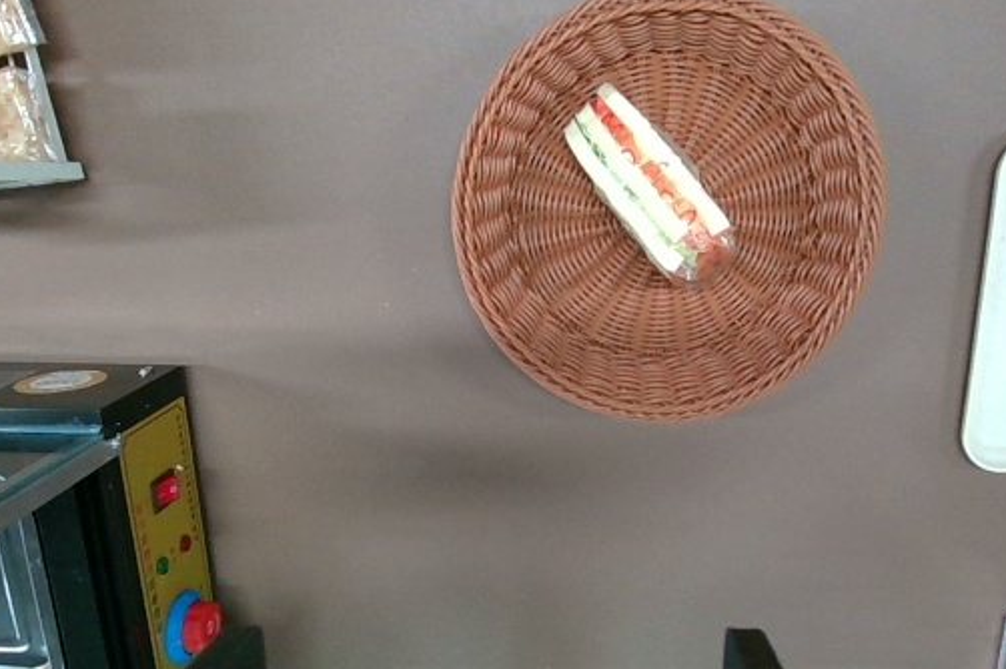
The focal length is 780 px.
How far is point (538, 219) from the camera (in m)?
0.578
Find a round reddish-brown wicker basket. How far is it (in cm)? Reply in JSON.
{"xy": [534, 293], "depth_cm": 59.0}
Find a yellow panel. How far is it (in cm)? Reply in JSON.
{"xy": [163, 543], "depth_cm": 59.4}
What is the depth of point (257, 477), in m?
0.661
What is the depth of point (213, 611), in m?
0.653
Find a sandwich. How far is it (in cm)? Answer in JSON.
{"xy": [650, 185], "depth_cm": 48.0}
